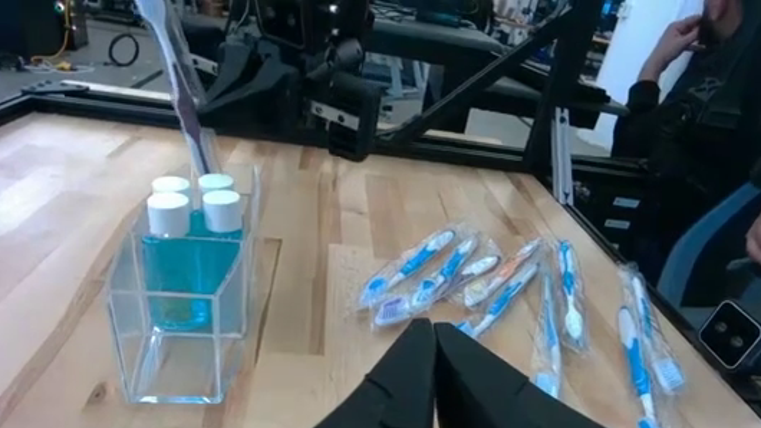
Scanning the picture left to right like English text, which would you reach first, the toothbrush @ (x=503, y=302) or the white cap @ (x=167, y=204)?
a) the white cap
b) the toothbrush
a)
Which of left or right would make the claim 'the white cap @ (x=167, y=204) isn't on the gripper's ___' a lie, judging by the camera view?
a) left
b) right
a)
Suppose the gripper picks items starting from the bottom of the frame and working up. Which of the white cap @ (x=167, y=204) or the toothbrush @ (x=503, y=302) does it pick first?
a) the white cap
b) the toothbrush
b)
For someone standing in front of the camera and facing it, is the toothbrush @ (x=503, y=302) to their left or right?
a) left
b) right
a)
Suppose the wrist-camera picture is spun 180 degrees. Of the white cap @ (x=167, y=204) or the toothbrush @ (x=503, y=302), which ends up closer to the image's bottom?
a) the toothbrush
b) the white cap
b)
